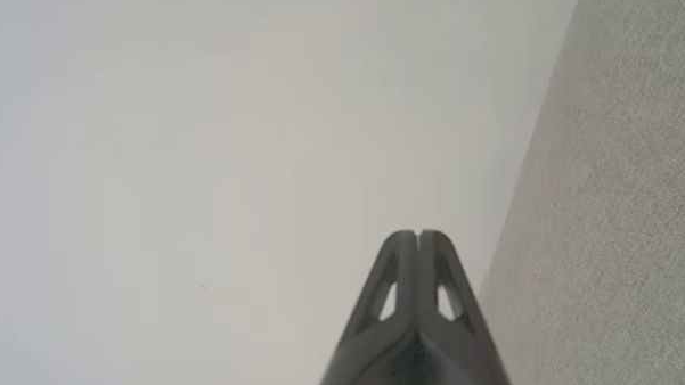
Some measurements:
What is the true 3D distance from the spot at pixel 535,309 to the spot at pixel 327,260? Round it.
44 centimetres
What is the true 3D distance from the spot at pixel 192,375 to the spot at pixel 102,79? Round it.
47 centimetres
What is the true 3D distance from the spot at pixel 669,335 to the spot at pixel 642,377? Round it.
3 centimetres
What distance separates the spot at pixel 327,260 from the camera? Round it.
77 centimetres
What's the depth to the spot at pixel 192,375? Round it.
90 centimetres
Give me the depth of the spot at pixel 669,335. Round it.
21 centimetres
